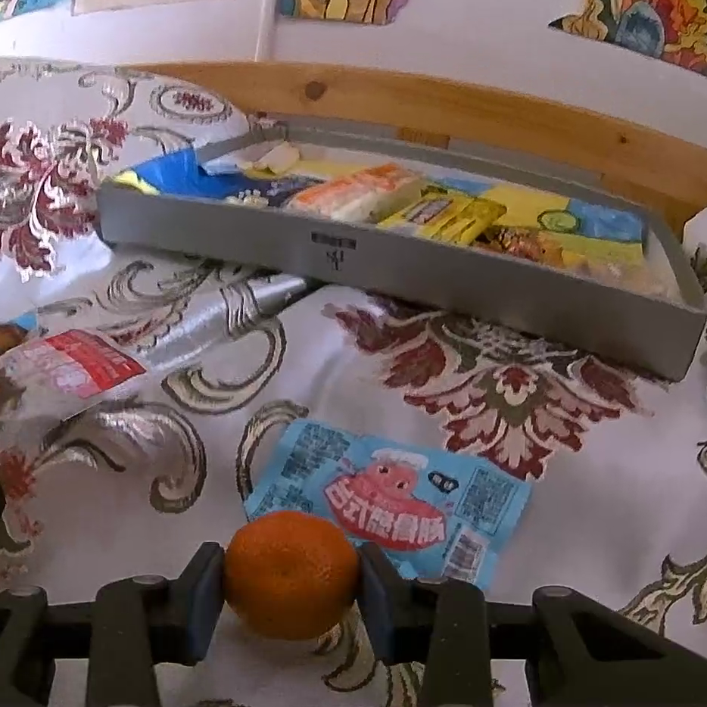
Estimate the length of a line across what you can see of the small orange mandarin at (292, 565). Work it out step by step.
True size ≈ 3.1 cm
Endpoints: (292, 511), (292, 640)
Size in the image = 640 − 511 = 129 px
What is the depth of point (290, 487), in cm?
19.9
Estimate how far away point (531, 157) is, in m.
0.416
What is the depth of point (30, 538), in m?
0.187
